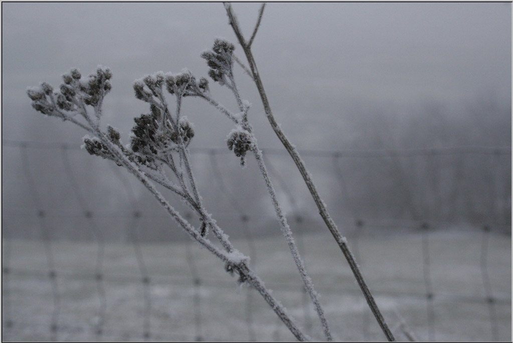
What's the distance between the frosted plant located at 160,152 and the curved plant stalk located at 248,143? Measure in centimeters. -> 5.0 centimetres.
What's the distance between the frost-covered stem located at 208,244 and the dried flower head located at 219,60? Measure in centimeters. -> 10.4 centimetres.
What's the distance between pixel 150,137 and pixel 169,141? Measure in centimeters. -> 1.1 centimetres.
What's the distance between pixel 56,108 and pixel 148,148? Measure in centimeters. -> 5.3 centimetres.
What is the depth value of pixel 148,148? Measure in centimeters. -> 39.6 centimetres.
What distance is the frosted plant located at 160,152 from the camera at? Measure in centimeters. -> 39.3 centimetres.
